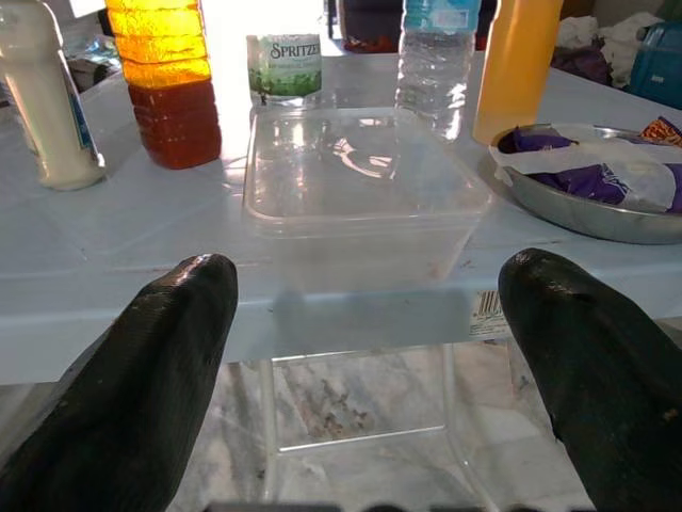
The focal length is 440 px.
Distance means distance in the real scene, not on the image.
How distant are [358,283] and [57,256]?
176 millimetres

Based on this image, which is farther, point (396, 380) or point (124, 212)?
point (396, 380)

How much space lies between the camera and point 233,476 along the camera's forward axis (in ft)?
2.923

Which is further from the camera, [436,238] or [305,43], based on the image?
[305,43]

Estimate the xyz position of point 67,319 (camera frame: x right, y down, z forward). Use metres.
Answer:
(-0.133, 0.032, 0.207)

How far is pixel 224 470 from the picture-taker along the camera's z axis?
902 mm

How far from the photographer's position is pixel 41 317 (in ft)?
0.679

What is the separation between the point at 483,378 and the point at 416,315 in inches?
37.50

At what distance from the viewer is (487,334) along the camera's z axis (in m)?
0.250

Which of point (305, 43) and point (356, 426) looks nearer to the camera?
point (305, 43)

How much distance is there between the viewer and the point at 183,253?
0.825 feet

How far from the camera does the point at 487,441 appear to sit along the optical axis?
94.9 centimetres

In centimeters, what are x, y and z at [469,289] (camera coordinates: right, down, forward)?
(6.7, 1.9, 23.2)

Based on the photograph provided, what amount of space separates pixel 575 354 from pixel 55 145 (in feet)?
1.136

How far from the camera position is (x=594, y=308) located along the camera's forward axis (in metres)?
0.071

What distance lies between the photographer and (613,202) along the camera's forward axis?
272 millimetres

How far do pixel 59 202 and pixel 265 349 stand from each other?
19.8cm
